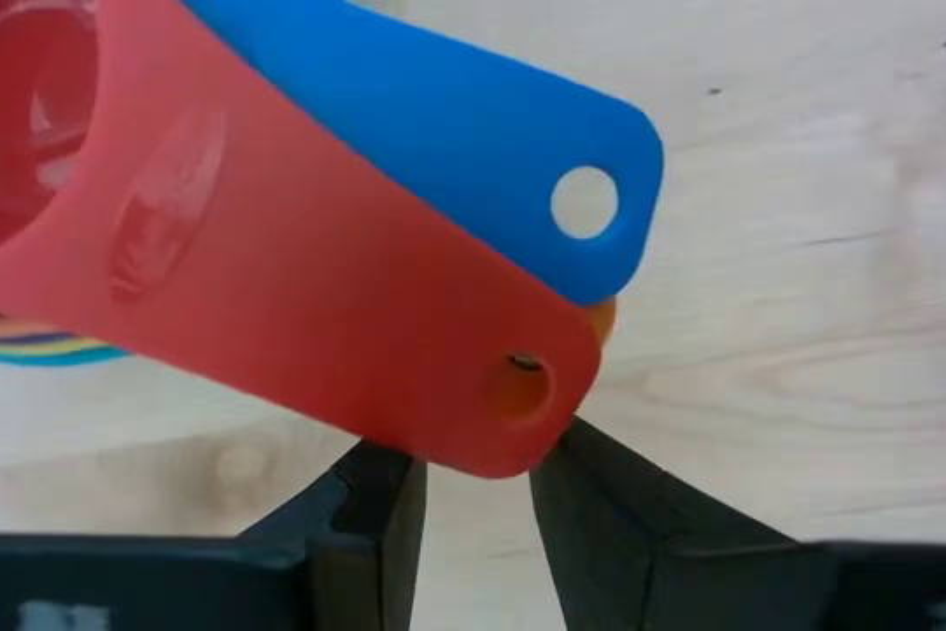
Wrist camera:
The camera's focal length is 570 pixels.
Looking at this wrist-camera photo, should the end effector go up or down to be pointed right at the dark blue handle seen at (452, 141)?
Answer: Up, in the camera frame.
How far across, left or right, is the dark blue handle seen at (452, 141) from the jaws?
Answer: 0.6 cm left or so.
